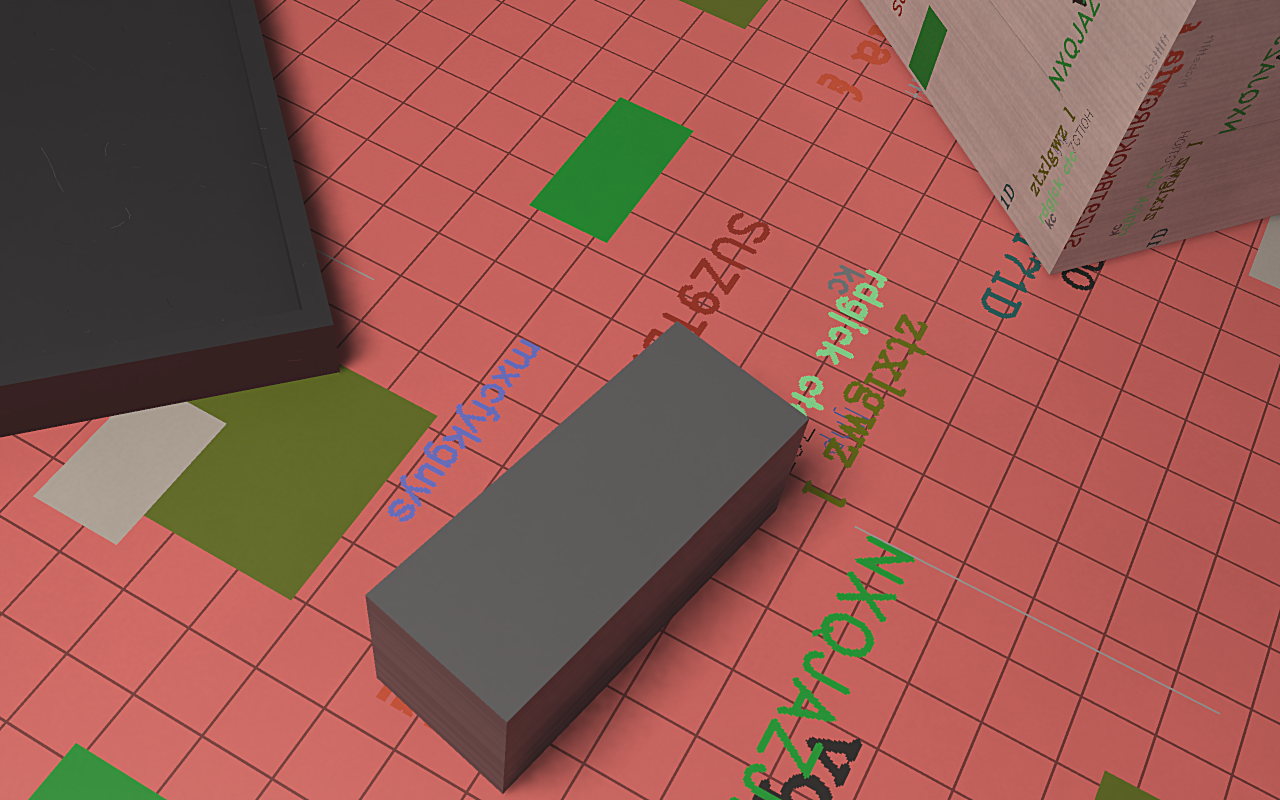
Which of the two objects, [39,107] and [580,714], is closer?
[580,714]

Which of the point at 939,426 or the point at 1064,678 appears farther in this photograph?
the point at 939,426

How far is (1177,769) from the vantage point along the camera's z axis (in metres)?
0.202

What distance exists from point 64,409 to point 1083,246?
17.5 centimetres

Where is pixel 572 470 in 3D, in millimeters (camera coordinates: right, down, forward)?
(-9, 10, 190)

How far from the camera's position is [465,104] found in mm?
265

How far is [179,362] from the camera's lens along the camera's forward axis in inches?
8.36

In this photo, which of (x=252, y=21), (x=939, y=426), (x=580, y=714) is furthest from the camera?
(x=252, y=21)

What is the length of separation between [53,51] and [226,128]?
0.125 feet

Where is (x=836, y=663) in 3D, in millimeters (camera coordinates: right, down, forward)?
(29, 39, 206)

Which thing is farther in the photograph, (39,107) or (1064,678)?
(39,107)

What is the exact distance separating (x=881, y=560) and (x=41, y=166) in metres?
0.159

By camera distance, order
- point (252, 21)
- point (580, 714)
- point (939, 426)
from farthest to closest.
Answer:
point (252, 21)
point (939, 426)
point (580, 714)

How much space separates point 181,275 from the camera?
0.231 meters

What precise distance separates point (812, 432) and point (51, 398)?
4.71 inches

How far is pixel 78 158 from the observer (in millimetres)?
243

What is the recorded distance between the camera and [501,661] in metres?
0.173

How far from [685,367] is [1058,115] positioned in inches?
3.47

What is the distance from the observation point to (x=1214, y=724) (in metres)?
0.207

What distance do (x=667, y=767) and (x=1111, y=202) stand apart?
4.93 inches

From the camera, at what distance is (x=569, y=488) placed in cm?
18.8

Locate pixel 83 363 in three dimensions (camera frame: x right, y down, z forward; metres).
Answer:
(-0.084, -0.005, 0.208)

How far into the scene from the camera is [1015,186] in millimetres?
257
